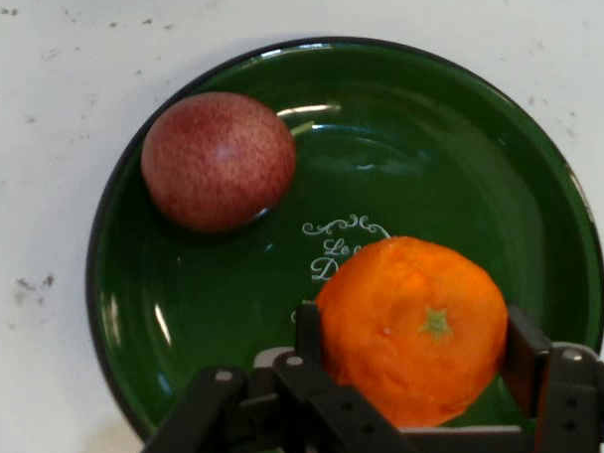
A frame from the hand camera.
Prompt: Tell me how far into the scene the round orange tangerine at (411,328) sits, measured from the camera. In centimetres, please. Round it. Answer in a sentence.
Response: It's roughly 16 cm from the lens.

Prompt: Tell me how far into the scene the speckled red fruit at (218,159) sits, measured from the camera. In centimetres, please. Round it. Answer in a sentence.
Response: It's roughly 24 cm from the lens.

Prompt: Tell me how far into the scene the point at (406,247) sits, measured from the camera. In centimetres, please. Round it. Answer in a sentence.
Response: It's roughly 18 cm from the lens.

